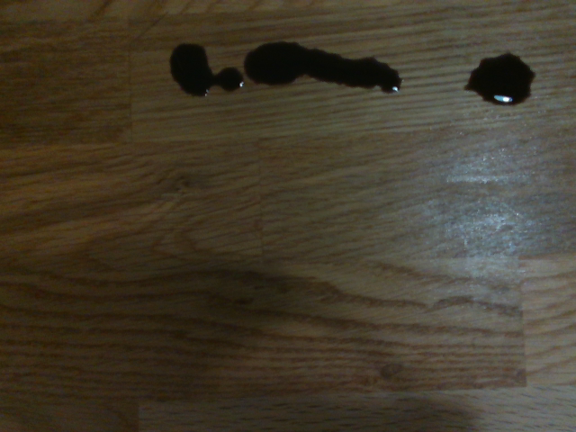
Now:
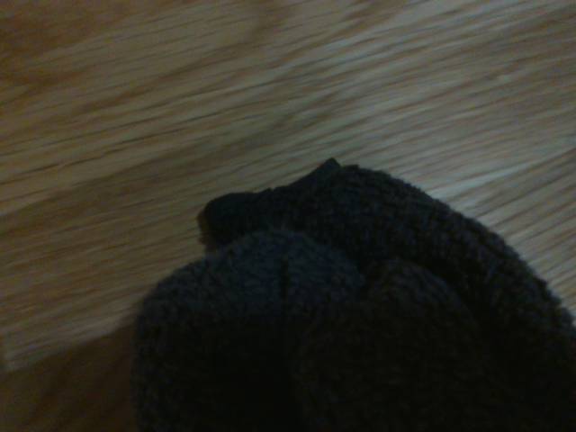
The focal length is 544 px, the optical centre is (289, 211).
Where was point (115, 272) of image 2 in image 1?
out of view
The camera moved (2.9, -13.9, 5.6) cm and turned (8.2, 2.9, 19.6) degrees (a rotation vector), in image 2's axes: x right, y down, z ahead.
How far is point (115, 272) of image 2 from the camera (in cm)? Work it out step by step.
Match in image 1: out of view, so can't triangulate
Depth by eye: about 18.9 cm
